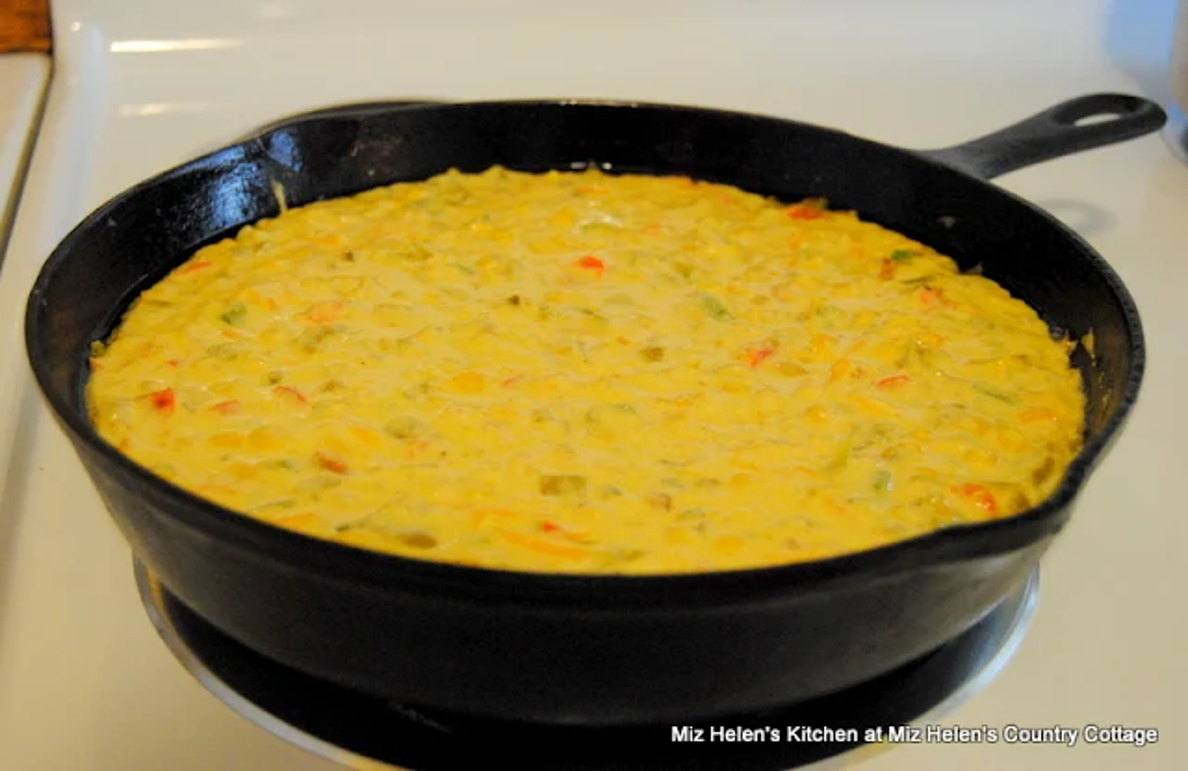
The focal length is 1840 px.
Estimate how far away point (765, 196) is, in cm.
74.6
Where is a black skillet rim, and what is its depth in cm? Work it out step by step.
Pixel: (591, 582)
Opposite edges: (52, 405), (1092, 461)
Size in the image = √((1092 − 52)² + (461 − 405)²) = 1042 px
Actual size ≈ 25.2 cm
Depth = focal length × actual size ÷ size in the image = 1840 × 25.2 ÷ 1042 = 44.5 cm
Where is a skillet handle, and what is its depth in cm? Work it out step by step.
Pixel: (1055, 134)
Opposite edges: (925, 156), (1161, 108)
Size in the image = √((1161 − 925)² + (156 − 108)²) = 241 px
Actual size ≈ 9.0 cm
Depth = focal length × actual size ÷ size in the image = 1840 × 9.0 ÷ 241 = 68.7 cm
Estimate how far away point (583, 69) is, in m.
0.932
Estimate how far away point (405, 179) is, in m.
0.752
